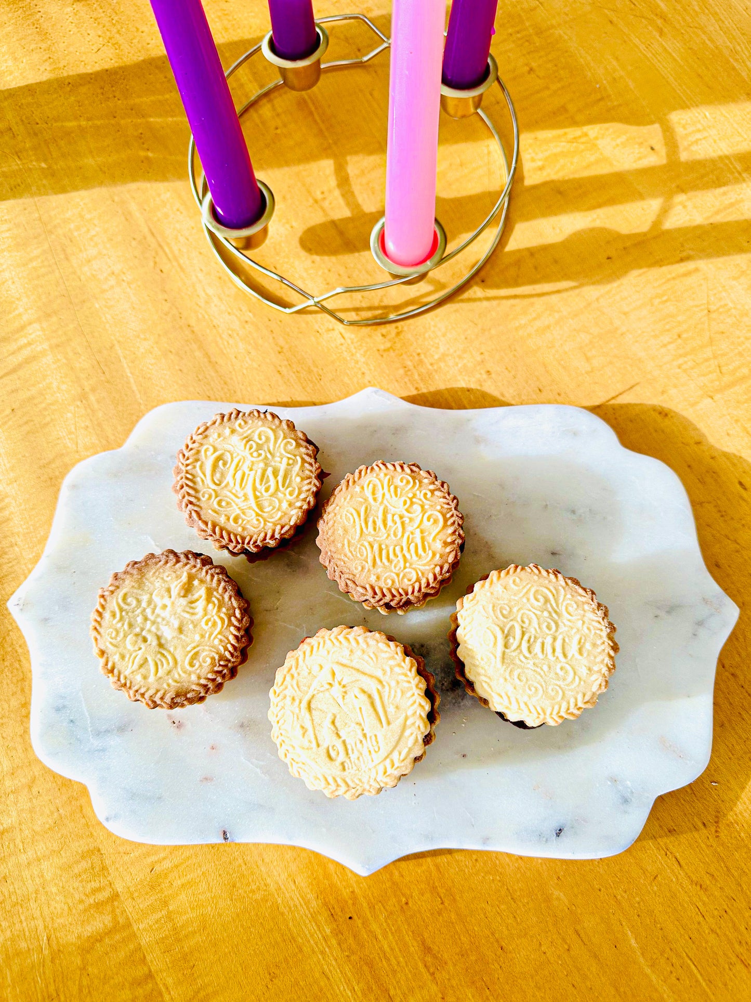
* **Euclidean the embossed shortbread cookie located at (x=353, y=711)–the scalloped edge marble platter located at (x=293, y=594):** 0.069 meters.
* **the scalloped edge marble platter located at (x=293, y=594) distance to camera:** 0.483 meters.
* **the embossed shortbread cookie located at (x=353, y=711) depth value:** 0.441 meters.
